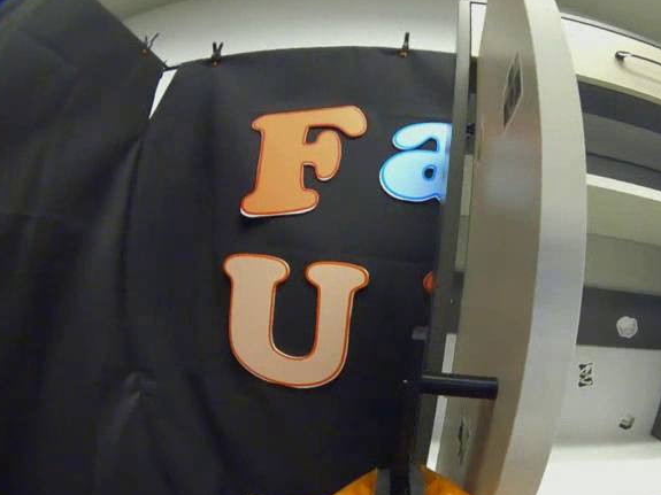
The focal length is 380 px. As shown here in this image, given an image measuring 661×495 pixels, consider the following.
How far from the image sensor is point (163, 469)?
36.3cm

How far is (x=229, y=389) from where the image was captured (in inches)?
14.26

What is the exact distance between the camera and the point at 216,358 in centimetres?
37.1

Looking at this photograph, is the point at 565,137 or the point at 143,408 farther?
the point at 143,408

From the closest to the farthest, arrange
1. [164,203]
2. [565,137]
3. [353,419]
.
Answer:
[565,137]
[353,419]
[164,203]

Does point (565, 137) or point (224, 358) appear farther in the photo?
point (224, 358)

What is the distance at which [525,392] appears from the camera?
0.261ft

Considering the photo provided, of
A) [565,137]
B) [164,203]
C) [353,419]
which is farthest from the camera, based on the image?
[164,203]

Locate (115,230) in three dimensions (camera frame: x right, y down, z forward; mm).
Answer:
(-266, -34, 399)

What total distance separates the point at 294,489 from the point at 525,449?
35.8 centimetres

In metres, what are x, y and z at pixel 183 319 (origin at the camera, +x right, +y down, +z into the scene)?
(-0.168, 0.085, 0.385)

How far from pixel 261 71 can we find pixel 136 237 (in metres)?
0.266

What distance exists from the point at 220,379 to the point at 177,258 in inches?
6.23

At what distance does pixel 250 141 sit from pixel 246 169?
1.52 inches

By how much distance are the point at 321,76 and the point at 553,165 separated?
368 millimetres

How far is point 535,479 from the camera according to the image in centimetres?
7.3

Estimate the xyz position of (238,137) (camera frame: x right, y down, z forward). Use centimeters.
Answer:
(-10.9, -14.6, 40.1)

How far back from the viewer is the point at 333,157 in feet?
1.191

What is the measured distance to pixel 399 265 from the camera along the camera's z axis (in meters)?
0.338

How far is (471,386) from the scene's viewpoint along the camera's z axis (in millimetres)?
102

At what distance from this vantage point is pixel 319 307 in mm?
346

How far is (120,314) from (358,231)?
0.300 metres

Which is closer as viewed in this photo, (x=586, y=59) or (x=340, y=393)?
(x=586, y=59)
